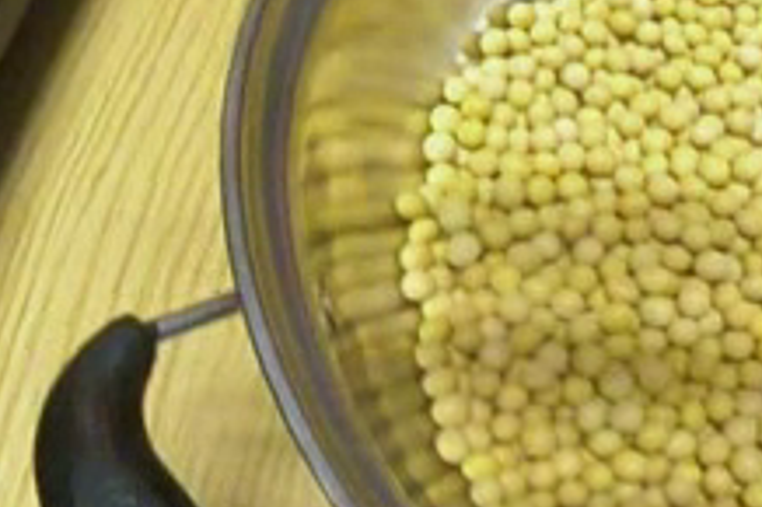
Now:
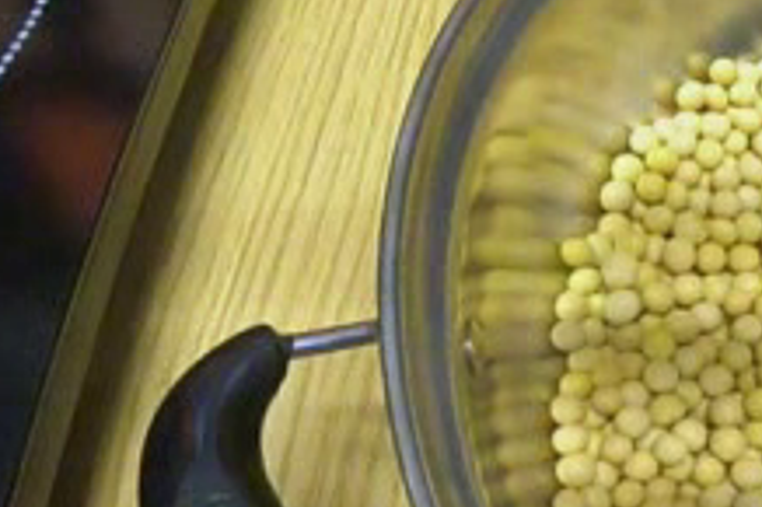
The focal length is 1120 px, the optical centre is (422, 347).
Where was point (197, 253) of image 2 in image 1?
[61, 108]
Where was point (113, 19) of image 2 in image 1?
out of view
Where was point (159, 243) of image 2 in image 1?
[30, 100]
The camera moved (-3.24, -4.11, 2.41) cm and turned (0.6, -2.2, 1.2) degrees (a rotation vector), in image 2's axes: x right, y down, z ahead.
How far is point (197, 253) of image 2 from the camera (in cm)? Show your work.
In image 1: (61, 108)
Lens distortion: too large to triangulate
Depth: about 25.6 cm
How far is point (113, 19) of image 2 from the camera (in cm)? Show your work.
In image 1: out of view, so can't triangulate
Depth: about 22.7 cm
